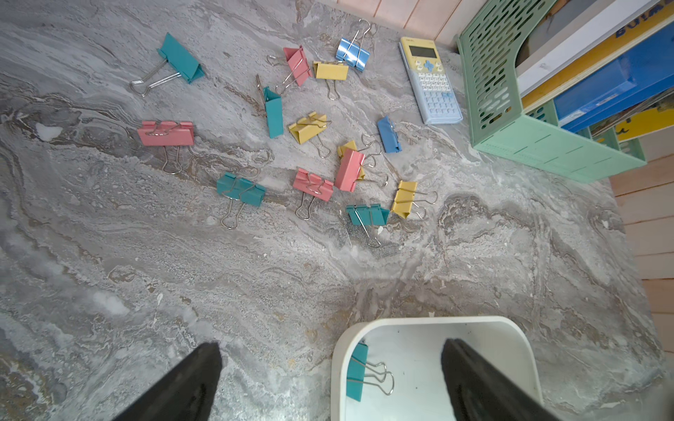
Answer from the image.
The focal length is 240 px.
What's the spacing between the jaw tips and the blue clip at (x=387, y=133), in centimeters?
Around 32.1 centimeters to the blue clip at (x=387, y=133).
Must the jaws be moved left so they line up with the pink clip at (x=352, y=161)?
nope
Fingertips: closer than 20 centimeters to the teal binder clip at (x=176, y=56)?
nope
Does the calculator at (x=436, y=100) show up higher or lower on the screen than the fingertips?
In the picture, the calculator at (x=436, y=100) appears higher than the fingertips.
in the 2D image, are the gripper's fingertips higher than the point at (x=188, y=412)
Yep.
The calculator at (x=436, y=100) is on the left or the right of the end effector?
Right, no doubt.
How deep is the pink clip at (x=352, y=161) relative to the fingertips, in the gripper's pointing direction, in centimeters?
24.0 centimeters more.
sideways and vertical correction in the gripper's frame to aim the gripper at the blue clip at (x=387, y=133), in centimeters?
Move the gripper 8.5 centimeters right and 3.0 centimeters up.
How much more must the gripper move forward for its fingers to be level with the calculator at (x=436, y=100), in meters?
Close to 0.383 meters.
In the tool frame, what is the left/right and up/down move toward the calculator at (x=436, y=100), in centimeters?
It's 18.2 centimeters right and 7.1 centimeters up.
